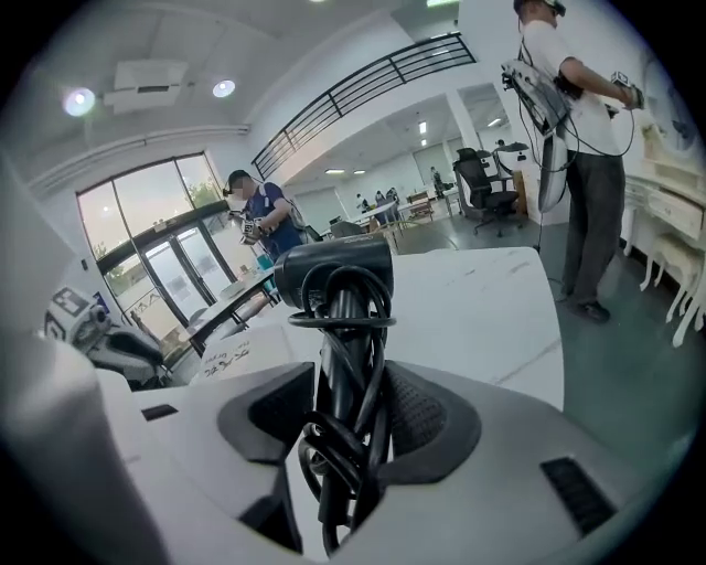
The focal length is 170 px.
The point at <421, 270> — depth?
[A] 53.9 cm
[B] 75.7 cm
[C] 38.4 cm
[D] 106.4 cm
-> C
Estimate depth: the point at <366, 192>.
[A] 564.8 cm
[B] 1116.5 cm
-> A
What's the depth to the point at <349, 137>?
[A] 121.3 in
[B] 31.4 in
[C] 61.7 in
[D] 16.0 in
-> A
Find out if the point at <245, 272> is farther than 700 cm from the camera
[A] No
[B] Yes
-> A
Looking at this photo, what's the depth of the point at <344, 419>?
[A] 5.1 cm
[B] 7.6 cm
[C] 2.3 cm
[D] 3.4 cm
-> B
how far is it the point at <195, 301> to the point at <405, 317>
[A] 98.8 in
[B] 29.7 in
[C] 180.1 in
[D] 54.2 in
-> C
